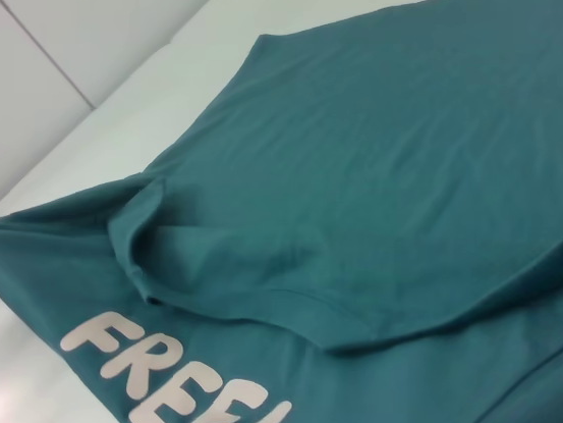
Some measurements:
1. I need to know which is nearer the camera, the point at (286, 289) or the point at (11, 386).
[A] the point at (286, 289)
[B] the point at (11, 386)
A
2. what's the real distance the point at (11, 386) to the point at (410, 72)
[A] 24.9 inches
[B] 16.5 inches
B
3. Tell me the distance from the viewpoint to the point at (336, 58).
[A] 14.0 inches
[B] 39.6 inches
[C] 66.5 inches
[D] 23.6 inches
D
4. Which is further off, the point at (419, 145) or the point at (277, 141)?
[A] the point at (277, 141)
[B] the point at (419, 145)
A
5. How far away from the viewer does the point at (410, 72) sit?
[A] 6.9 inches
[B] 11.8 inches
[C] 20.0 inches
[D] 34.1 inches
C
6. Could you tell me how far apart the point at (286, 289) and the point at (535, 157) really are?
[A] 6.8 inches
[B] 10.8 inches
A
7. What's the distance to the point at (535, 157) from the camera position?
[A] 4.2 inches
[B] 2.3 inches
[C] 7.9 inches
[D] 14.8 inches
D
